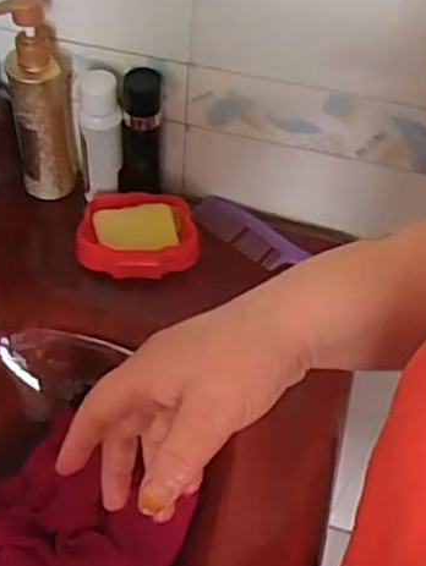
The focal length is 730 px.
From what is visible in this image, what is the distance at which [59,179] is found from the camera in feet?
2.471

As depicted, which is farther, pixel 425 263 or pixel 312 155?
pixel 312 155

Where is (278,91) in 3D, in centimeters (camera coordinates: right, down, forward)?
(5.9, -17.5, 66.7)

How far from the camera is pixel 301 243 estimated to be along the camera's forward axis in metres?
0.772

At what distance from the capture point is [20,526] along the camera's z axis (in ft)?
1.980

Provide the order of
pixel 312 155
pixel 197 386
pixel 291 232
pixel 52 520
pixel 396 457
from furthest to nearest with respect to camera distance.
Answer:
1. pixel 291 232
2. pixel 312 155
3. pixel 52 520
4. pixel 197 386
5. pixel 396 457

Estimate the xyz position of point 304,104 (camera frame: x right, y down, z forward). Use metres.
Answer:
(0.083, -0.163, 0.672)

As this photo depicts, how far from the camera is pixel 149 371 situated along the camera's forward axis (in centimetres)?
37.6

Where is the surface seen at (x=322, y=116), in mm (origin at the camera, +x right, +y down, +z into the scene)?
(100, -153, 677)

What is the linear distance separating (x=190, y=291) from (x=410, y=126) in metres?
0.262

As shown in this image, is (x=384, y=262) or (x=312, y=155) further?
(x=312, y=155)

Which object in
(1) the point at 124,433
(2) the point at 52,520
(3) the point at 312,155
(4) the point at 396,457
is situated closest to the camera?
(4) the point at 396,457

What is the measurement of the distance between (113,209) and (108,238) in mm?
32

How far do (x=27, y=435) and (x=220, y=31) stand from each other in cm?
42.8

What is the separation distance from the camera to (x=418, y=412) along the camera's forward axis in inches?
10.58

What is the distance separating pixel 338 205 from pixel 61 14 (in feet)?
1.074

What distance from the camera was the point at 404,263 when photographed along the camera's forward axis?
0.379 m

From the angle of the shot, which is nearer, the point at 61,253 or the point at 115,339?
the point at 115,339

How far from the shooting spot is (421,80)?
63.3cm

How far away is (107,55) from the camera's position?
2.238ft

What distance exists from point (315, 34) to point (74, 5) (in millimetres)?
219

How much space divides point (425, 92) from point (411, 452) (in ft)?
1.480

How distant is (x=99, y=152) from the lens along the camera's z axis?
71.5cm
